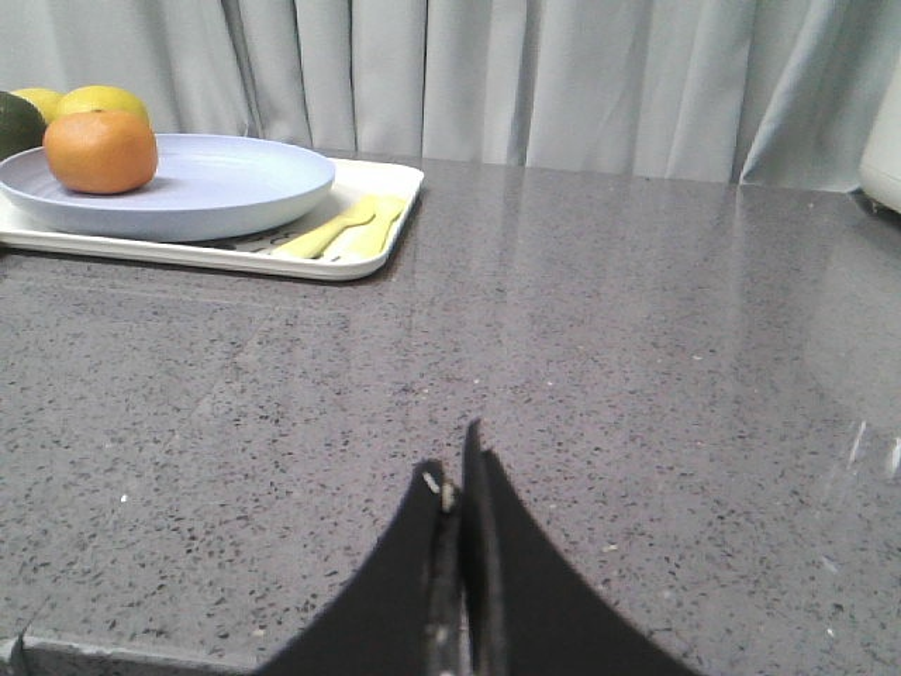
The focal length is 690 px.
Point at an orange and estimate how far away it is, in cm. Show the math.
Location: (102, 151)
Opposite edges: (100, 110), (100, 193)
Size in the image = 193 - 110 = 83 px
Physical size ≈ 5.8 cm
Distance = focal length * physical size / size in the image = 690 * 5.8 / 83 = 48.2 cm
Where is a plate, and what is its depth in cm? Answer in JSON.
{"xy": [217, 186], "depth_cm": 56.6}
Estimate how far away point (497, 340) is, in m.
0.365
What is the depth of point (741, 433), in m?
0.301
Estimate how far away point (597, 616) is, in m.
0.070
